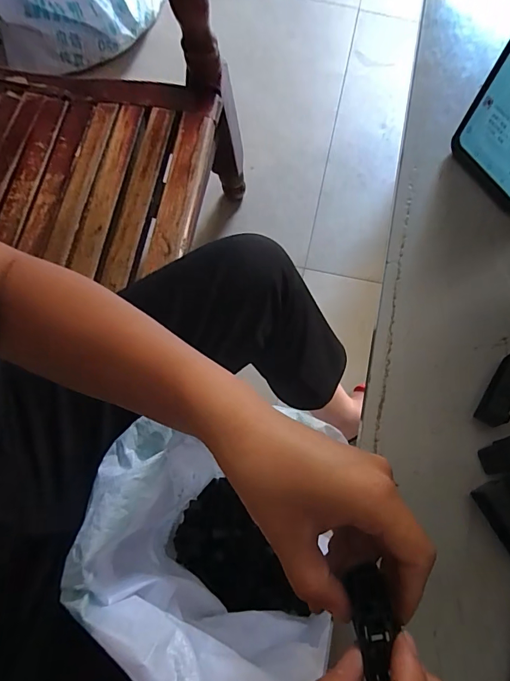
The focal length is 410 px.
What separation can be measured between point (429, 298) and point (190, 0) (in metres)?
0.570

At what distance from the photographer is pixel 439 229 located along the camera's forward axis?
1.034 feet

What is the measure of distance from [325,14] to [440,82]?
1122 millimetres

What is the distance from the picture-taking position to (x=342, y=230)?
96.3cm

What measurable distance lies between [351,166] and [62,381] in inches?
38.03

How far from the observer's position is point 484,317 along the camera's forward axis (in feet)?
0.928

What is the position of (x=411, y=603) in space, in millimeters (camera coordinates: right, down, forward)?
(75, 127, 170)

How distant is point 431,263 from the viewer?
0.305 metres

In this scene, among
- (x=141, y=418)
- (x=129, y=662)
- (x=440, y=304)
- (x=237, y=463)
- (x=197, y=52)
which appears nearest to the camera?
(x=237, y=463)

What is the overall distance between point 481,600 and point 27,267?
1.119 feet

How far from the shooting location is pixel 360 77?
3.909 feet

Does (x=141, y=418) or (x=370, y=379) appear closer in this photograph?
(x=370, y=379)

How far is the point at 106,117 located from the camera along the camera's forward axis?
2.516 feet

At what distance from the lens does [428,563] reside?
0.166 meters

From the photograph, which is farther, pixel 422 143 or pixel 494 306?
pixel 422 143

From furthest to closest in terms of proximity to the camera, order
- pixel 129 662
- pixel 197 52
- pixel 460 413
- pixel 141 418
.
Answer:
pixel 197 52 > pixel 141 418 > pixel 129 662 > pixel 460 413

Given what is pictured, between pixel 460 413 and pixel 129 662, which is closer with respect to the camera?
pixel 460 413

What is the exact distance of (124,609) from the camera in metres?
0.378

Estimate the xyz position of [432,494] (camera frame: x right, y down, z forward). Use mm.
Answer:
(119, 103, 244)

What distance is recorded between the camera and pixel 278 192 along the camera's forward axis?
1020 millimetres

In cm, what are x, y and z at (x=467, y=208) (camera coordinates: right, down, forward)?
(17.2, -10.2, 31.8)

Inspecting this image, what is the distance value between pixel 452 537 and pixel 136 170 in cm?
66.3
